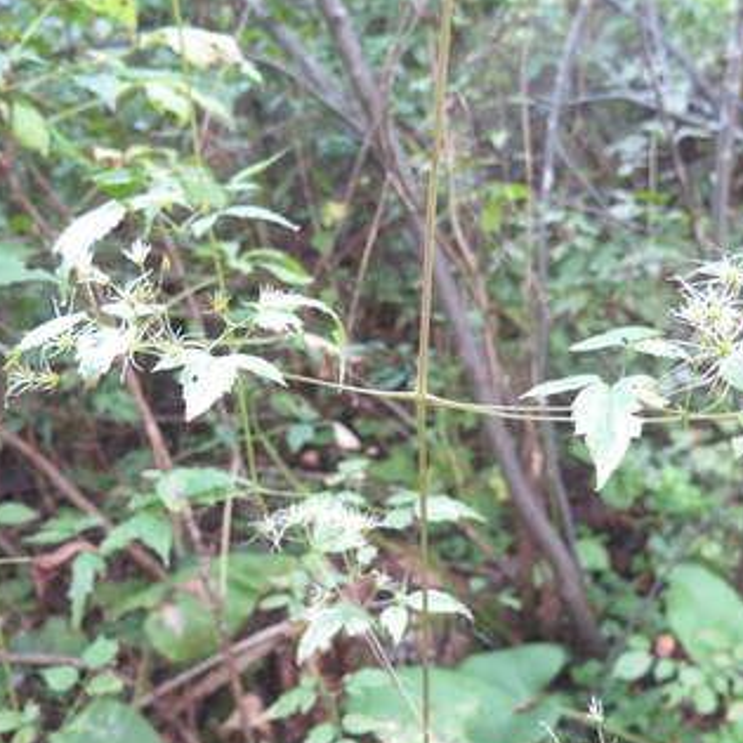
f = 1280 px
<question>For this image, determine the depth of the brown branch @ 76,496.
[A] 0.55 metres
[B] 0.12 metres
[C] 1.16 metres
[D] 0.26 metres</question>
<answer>C</answer>
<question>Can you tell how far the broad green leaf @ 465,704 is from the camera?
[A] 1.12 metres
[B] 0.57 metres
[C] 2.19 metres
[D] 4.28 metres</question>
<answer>A</answer>
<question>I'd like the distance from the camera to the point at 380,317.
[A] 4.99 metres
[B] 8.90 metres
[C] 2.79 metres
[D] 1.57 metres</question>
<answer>D</answer>
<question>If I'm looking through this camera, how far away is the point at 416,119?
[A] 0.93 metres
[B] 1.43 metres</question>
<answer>B</answer>
